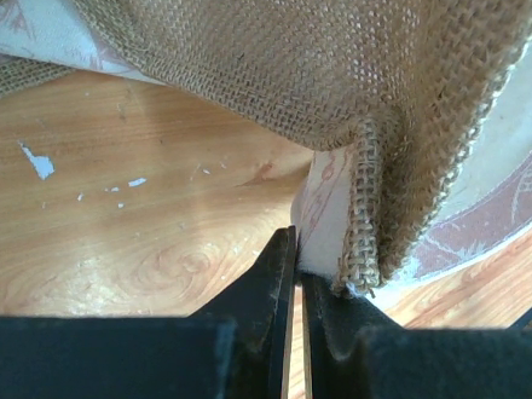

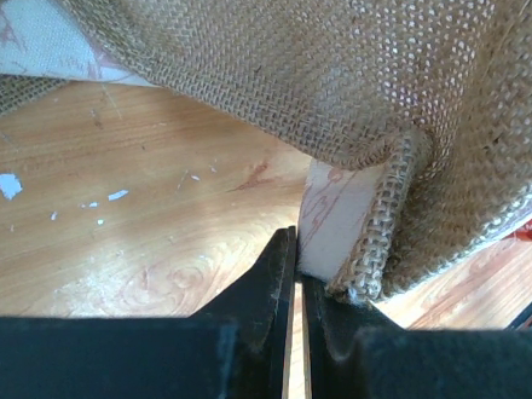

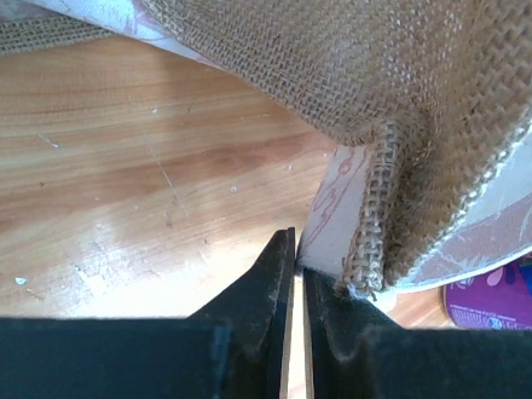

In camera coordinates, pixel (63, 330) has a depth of 3.5 centimeters.
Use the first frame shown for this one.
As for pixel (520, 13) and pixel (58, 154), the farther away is pixel (58, 154).
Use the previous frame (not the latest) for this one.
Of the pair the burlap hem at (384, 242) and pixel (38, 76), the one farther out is pixel (38, 76).
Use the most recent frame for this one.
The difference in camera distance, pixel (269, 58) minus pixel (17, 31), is -3.4 centimeters.
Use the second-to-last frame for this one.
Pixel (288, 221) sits 26.2 centimeters from the camera.
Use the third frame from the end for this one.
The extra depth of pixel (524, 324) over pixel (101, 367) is 46.2 centimeters.
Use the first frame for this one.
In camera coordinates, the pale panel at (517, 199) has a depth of 19.0 centimeters.
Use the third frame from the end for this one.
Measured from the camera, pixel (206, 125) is 24.9 centimeters away.
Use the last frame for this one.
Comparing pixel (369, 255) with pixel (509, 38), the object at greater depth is pixel (369, 255).
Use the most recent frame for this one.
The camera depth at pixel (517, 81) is 7.4 centimeters.
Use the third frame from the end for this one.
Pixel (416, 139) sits 9.7 centimeters from the camera.
